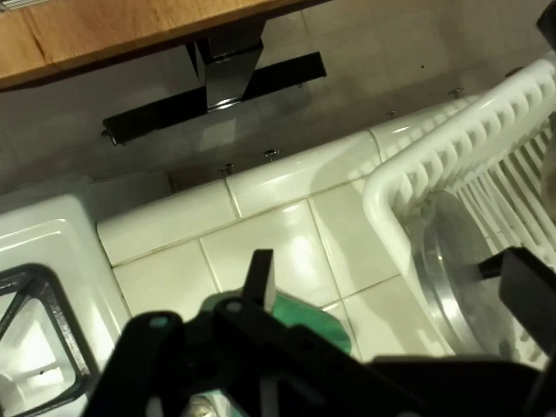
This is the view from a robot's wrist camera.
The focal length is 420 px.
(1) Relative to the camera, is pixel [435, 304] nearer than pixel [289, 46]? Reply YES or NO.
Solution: YES
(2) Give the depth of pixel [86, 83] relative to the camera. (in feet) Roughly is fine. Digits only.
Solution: 4
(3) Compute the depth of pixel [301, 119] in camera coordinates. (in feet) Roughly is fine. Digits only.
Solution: 4
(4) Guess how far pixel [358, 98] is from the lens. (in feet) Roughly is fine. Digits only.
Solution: 5
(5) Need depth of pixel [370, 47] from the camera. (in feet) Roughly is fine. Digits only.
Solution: 5
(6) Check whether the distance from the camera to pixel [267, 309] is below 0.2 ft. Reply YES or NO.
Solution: NO
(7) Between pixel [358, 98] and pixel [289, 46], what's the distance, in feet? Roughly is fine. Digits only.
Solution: 1
